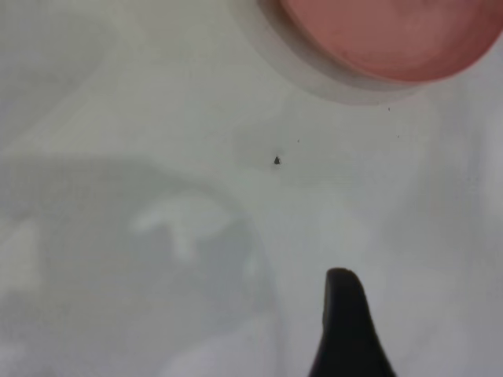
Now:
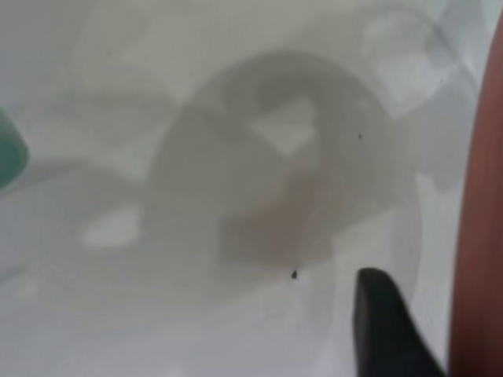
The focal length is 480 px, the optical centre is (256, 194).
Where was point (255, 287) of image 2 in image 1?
[242, 185]
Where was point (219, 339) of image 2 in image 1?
[223, 236]
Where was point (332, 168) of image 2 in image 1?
[288, 56]
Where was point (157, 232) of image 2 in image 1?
[138, 160]
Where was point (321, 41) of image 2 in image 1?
out of view
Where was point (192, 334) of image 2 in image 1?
[196, 237]
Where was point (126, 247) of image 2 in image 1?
[115, 178]
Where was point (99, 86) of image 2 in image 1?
[42, 42]
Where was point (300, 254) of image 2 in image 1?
[277, 146]
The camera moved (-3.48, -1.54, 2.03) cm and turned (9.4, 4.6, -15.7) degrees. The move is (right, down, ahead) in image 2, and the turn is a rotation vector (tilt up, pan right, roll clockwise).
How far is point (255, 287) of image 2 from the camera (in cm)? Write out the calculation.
Same point in image 1: (242, 185)
Lens distortion: small
With the camera's turn undone = (242, 185) rotated by (-9.4, -4.6, 15.7) degrees = (195, 255)
Parallax in x = 195 - 255 = -60 px
Pixels from centre = 195 - 256 = -61 px
Depth = (focal length * move right - pixels from centre * move ahead) / parallax = (480 * (-3.48) - (-61) * 2.03) / (-60) = (-1670.4 - (-123.83)) / (-60) = -1546.57 / (-60) = 25.8 cm
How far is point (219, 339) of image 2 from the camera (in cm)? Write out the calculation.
Same point in image 1: (223, 236)
Lens distortion: small
With the camera's turn undone = (223, 236) rotated by (-9.4, -4.6, 15.7) degrees = (161, 301)
Parallax in x = 161 - 219 = -58 px
Pixels from centre = 161 - 256 = -95 px
Depth = (focal length * move right - pixels from centre * move ahead) / parallax = (480 * (-3.48) - (-95) * 2.03) / (-58) = (-1670.4 - (-192.85)) / (-58) = -1477.55 / (-58) = 25.5 cm
